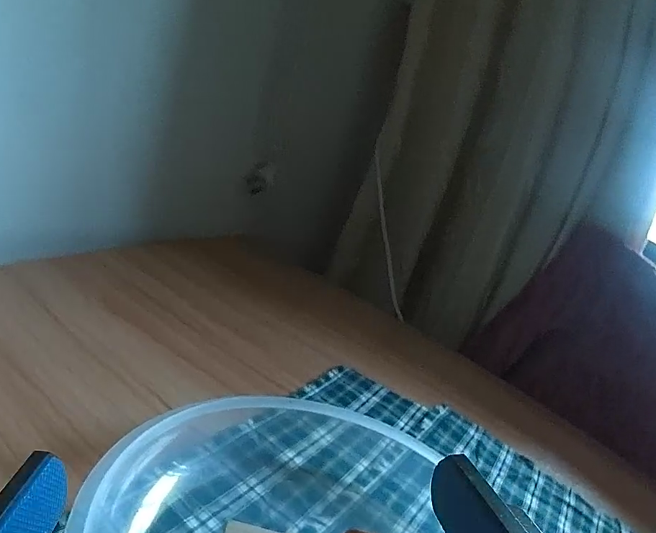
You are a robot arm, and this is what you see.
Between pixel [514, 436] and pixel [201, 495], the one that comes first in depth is pixel [201, 495].
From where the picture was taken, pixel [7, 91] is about 297mm away.
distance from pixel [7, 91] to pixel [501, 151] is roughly 662mm
